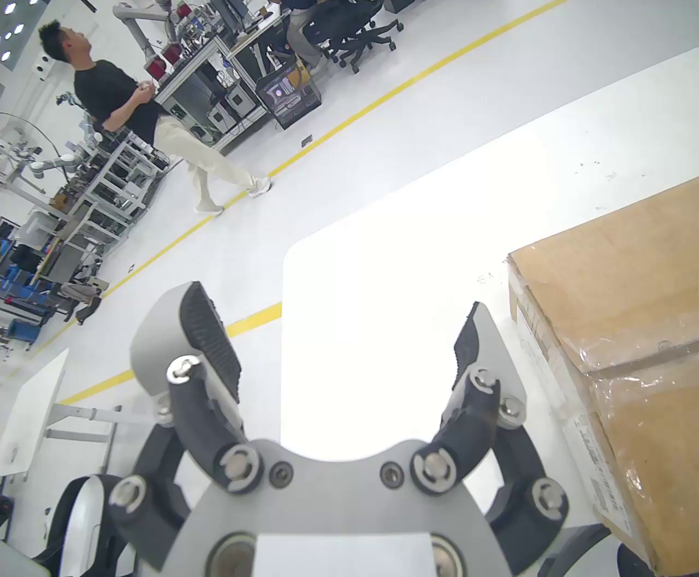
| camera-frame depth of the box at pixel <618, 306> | 17 centimeters. |
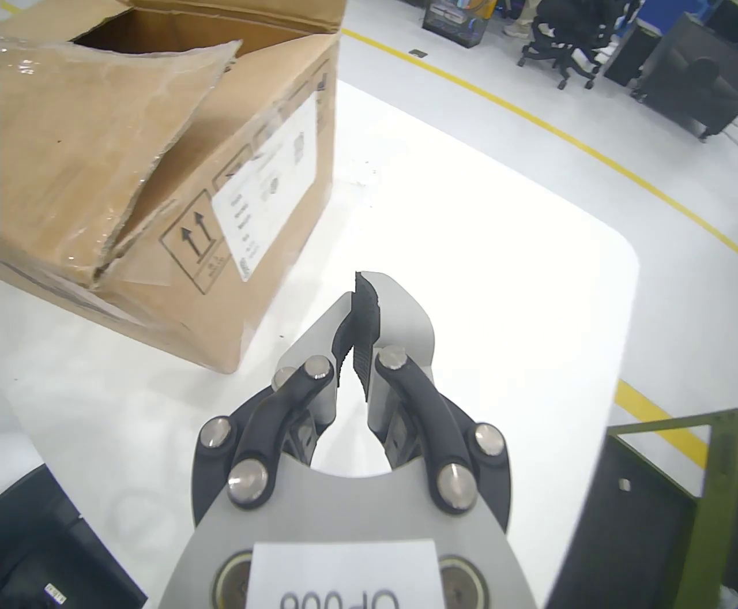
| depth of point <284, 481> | 6 centimeters. |
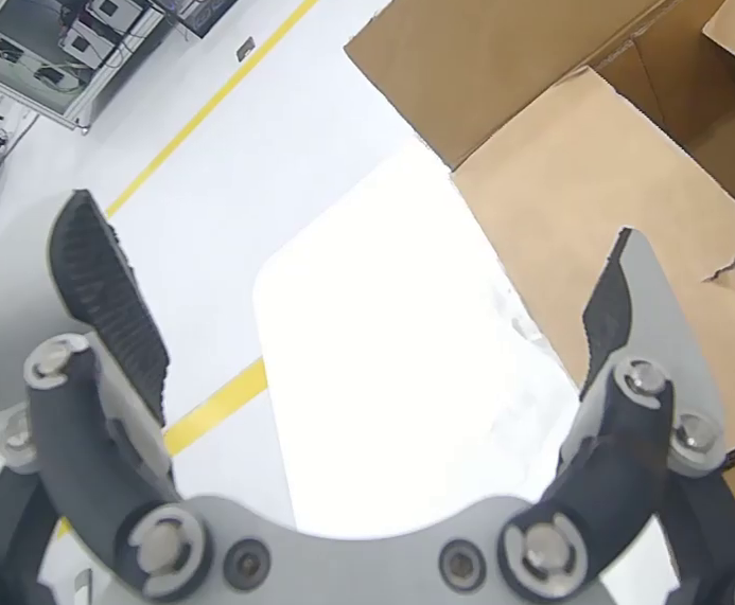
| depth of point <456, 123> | 34 centimeters. |
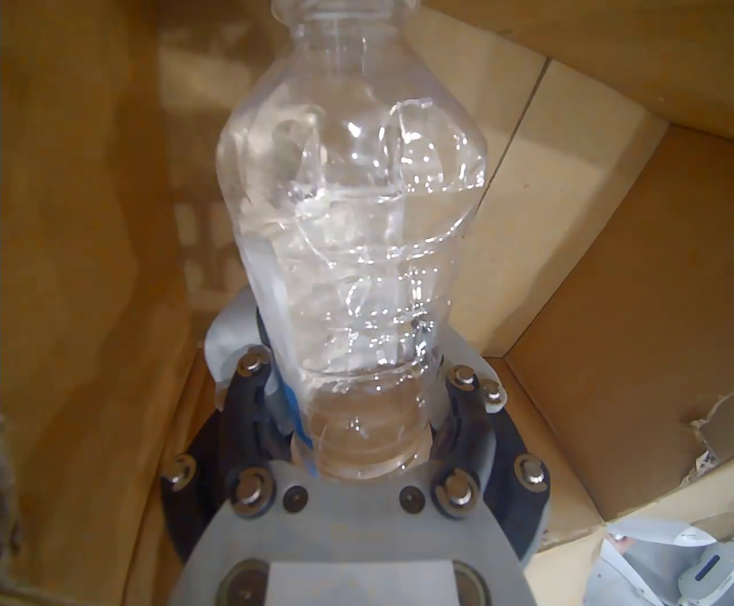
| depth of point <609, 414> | 22 centimeters. |
